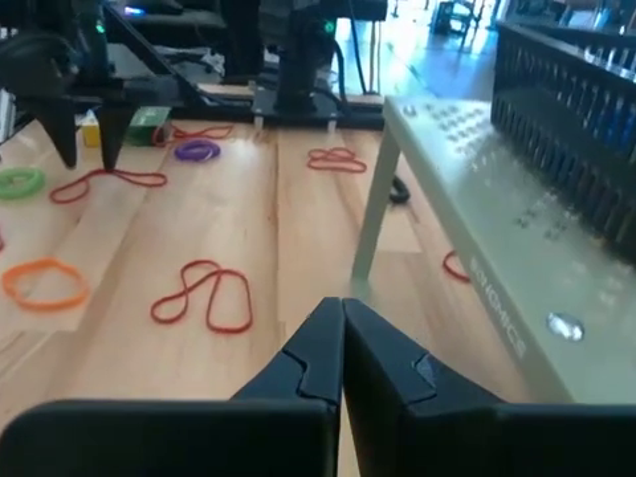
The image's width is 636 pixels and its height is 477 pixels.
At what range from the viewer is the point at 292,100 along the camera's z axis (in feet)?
2.063

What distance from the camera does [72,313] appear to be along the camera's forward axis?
0.980ft

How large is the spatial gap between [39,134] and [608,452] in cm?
64.5

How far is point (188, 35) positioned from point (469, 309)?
0.898 meters

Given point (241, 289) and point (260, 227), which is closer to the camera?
point (241, 289)

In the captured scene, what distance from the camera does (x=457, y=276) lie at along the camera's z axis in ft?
1.243

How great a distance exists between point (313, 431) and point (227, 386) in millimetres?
249

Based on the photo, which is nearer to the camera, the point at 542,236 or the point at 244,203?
the point at 542,236

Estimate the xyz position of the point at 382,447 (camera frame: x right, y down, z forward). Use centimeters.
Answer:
(1.0, 3.3, 6.9)

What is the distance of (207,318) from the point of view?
0.307 meters

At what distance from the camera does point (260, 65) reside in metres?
1.046

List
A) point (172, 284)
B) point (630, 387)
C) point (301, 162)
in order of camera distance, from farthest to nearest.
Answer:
point (301, 162) → point (172, 284) → point (630, 387)

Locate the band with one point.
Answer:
(130, 176)

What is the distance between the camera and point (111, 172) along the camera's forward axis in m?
0.469

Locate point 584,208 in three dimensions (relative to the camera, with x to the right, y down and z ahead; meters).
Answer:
(0.098, -0.011, 0.160)

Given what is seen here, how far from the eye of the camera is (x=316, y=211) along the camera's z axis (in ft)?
1.463

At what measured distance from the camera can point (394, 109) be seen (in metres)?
0.257

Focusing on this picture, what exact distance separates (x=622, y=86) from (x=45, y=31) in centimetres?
42.3
